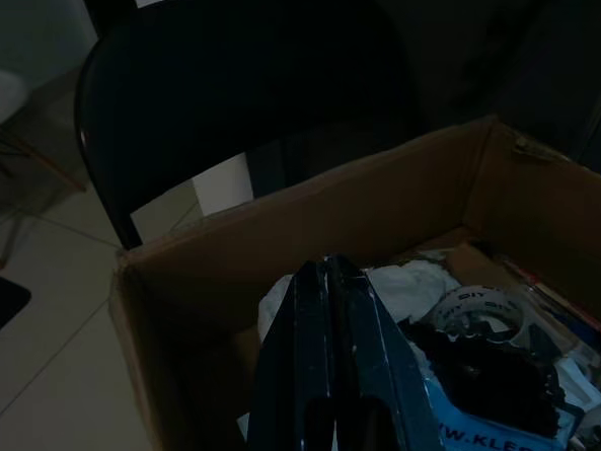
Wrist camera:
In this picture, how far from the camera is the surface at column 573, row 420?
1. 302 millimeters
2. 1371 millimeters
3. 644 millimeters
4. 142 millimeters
1
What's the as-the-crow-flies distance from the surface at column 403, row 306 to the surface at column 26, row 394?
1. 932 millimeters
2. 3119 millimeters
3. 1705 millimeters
1
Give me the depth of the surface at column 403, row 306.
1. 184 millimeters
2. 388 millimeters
2
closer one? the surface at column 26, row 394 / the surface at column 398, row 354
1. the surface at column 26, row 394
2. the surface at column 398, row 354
2
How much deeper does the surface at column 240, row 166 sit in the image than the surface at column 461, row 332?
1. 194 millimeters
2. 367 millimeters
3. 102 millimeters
2
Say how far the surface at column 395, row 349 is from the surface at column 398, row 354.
1 millimeter
